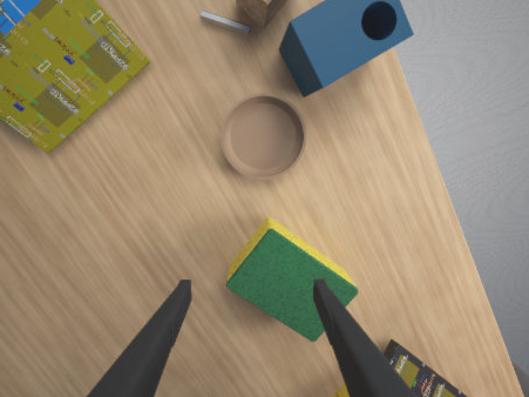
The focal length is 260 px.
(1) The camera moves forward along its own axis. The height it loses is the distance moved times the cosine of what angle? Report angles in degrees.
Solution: 16
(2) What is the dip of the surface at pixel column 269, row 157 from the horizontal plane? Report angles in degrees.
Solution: 0
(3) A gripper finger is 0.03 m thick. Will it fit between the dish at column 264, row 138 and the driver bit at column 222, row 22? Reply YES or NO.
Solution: YES
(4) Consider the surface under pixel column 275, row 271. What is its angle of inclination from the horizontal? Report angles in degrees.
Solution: 0
